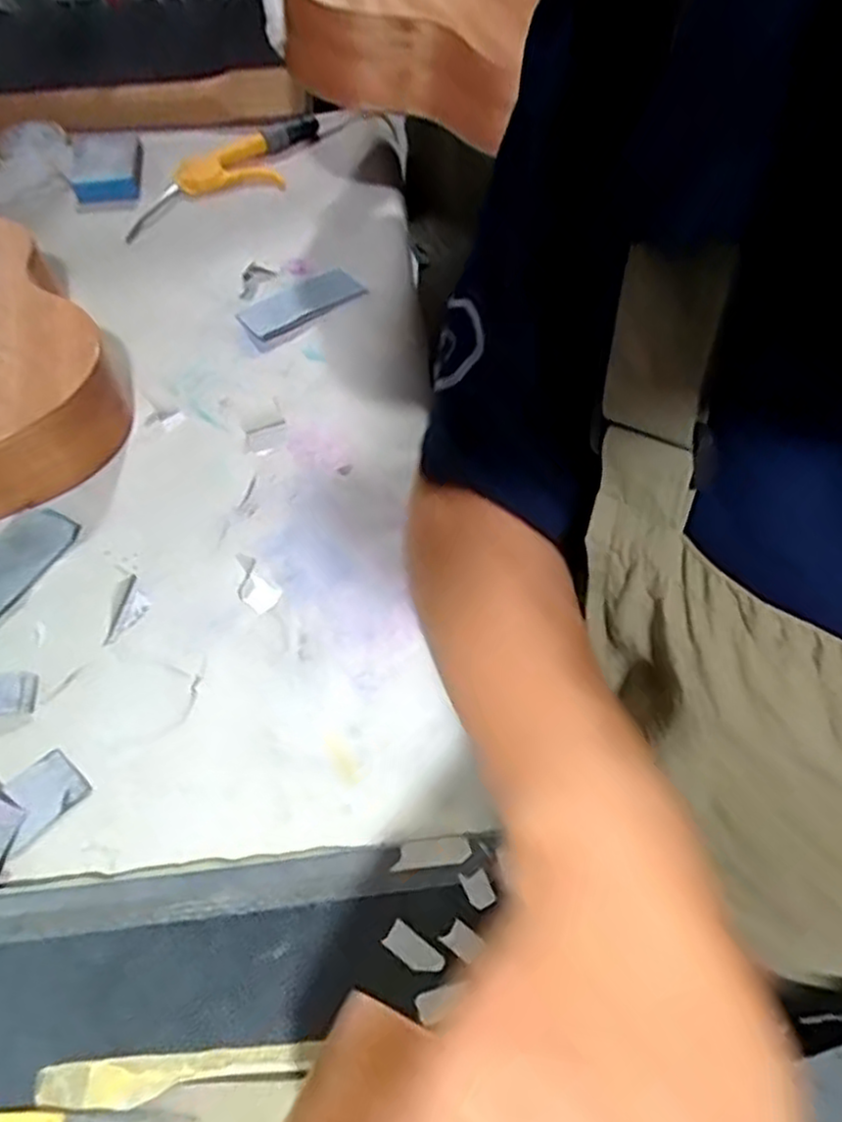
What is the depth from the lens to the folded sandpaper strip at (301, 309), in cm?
72.8
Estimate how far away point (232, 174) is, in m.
0.842
